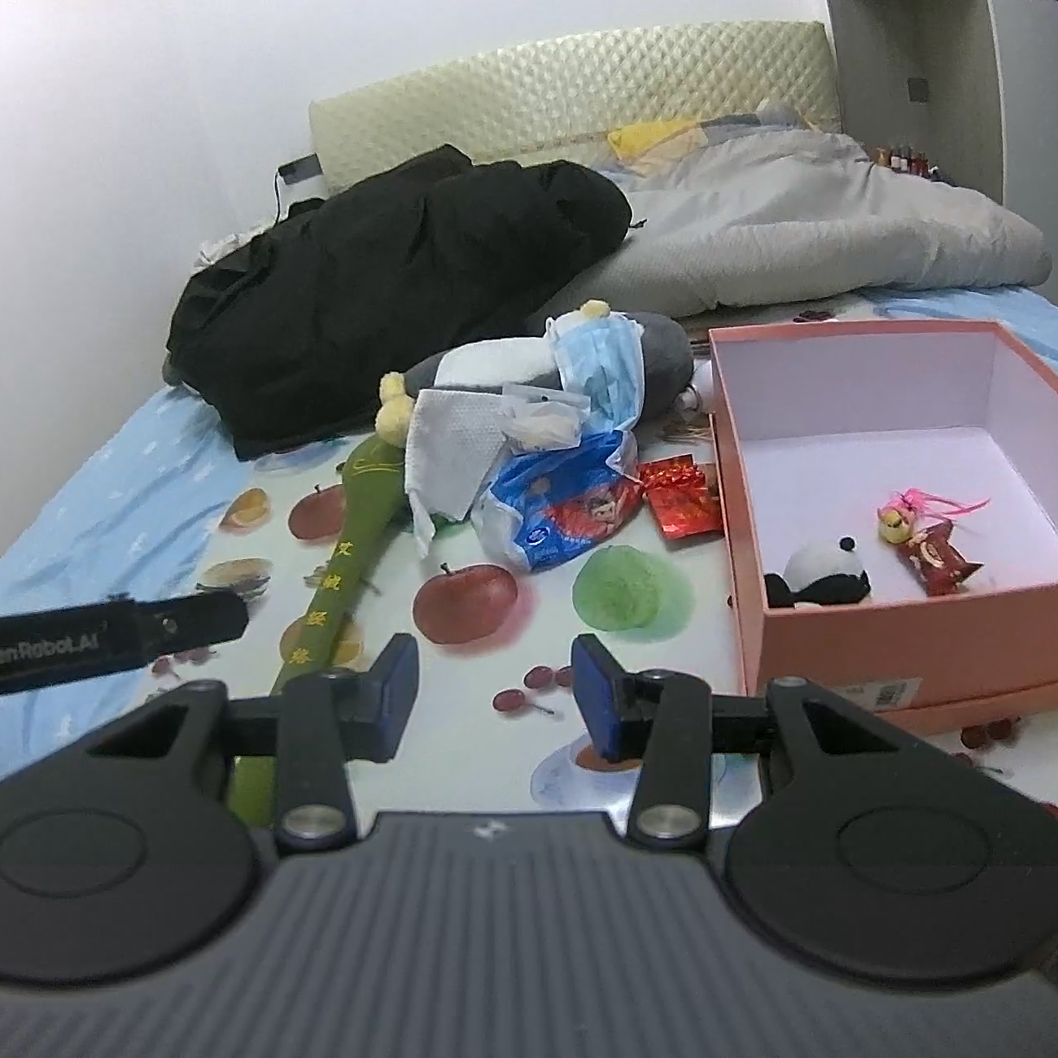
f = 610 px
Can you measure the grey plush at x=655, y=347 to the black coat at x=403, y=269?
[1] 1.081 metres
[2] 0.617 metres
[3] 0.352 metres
[3] 0.352 metres
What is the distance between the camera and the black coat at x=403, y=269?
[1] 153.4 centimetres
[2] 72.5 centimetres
[2] 72.5 centimetres
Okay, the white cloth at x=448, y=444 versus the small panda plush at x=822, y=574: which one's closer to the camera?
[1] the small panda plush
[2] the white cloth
[1] the small panda plush
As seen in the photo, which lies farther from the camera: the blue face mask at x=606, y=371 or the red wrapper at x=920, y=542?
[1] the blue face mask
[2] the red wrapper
[1] the blue face mask
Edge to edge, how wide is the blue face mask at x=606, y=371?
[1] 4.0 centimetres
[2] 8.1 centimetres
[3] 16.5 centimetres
[2] 8.1 centimetres
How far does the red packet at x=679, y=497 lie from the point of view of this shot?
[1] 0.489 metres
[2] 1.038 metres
[1] 0.489 metres
